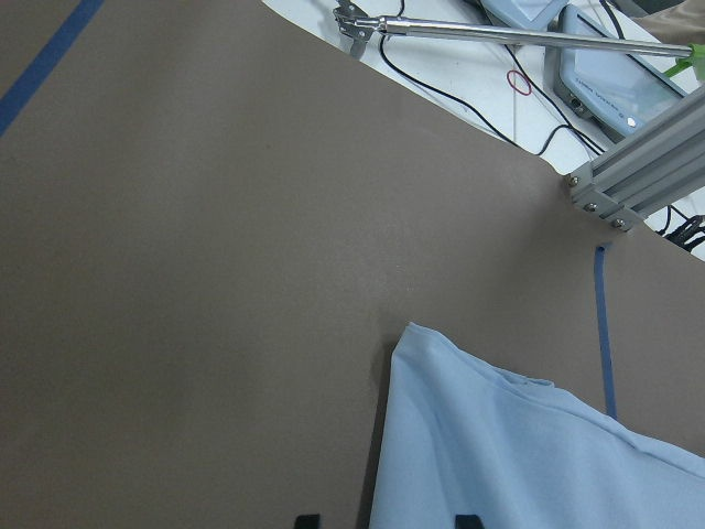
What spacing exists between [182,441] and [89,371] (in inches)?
1.90

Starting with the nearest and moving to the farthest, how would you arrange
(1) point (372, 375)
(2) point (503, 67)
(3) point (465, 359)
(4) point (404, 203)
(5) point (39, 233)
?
(5) point (39, 233) → (1) point (372, 375) → (3) point (465, 359) → (4) point (404, 203) → (2) point (503, 67)

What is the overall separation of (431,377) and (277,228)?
0.397 feet

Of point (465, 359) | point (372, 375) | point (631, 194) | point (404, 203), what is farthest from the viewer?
point (631, 194)

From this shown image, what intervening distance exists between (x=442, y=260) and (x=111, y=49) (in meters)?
0.231

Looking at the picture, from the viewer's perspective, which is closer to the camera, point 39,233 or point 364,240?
point 39,233

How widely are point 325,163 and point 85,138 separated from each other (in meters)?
0.135

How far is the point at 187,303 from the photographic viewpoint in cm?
24.5

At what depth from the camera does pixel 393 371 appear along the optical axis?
0.923 feet

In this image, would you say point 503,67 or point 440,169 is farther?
point 503,67

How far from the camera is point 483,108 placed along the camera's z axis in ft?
2.053

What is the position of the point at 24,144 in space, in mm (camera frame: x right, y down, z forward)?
(-155, -58, 241)

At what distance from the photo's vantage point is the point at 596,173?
418 millimetres

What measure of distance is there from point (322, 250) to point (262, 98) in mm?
107

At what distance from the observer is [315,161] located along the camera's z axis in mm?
320

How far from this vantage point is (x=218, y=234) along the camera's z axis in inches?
10.56

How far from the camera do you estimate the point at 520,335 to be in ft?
1.118

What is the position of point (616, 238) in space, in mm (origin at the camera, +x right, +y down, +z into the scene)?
(226, -25, 441)

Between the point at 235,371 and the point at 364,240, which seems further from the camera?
the point at 364,240

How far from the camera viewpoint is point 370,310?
0.293 m

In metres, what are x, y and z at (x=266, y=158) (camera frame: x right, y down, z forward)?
(-0.052, -0.065, 0.304)

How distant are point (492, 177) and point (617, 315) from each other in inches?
5.70

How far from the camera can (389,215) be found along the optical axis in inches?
13.02
